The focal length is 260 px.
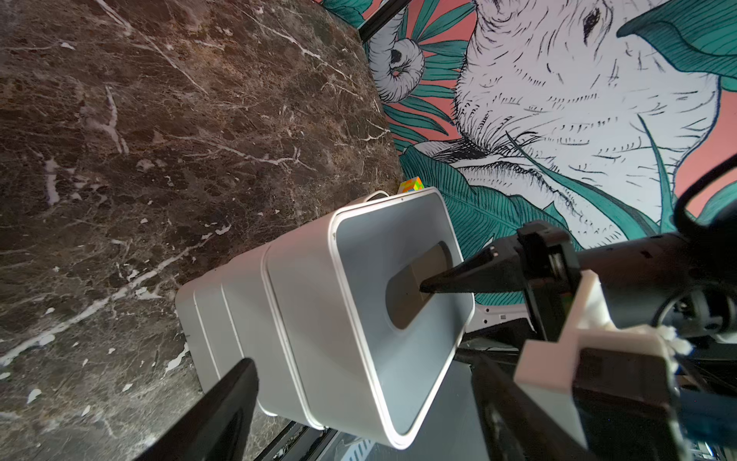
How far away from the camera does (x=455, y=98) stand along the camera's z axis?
0.720 meters

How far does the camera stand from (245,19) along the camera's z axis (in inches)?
17.27

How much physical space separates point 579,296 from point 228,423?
0.505 ft

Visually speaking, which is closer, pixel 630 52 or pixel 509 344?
pixel 509 344

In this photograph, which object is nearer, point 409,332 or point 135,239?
point 409,332

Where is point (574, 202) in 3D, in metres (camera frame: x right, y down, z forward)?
(0.502, -0.046, 0.610)

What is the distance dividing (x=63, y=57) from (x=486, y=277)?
41.8 centimetres

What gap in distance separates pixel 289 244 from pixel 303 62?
50.9 cm

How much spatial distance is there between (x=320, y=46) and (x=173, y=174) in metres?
0.457

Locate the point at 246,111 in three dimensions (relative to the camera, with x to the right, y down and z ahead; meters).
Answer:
(-0.176, -0.161, 0.395)

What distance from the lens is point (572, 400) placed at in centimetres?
8.0

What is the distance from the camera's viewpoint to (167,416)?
24.4 centimetres

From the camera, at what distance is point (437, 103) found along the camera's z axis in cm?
74.9

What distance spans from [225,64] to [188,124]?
12.4 cm

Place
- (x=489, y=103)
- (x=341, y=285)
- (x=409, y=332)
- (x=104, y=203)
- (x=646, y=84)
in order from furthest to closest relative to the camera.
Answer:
(x=489, y=103), (x=646, y=84), (x=104, y=203), (x=409, y=332), (x=341, y=285)

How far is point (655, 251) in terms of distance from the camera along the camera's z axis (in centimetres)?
13.7

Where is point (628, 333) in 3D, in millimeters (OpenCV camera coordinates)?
(94, 36, 91)

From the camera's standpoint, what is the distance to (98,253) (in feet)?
0.771

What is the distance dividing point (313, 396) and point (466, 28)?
0.833 m

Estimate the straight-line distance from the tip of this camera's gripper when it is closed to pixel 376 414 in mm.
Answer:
40

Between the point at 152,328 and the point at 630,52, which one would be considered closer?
the point at 152,328

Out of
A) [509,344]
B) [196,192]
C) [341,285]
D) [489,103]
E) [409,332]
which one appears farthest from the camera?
[489,103]

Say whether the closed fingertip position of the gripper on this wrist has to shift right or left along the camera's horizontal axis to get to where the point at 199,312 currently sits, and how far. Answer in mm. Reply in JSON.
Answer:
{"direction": "left", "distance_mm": 145}

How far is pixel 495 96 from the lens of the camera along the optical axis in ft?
2.176

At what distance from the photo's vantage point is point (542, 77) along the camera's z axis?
1.975ft

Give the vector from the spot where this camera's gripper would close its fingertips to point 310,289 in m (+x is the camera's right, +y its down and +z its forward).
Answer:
(-0.026, -0.019, 0.037)

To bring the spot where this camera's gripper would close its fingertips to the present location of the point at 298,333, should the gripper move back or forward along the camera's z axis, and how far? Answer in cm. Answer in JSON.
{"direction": "forward", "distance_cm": 5.1}
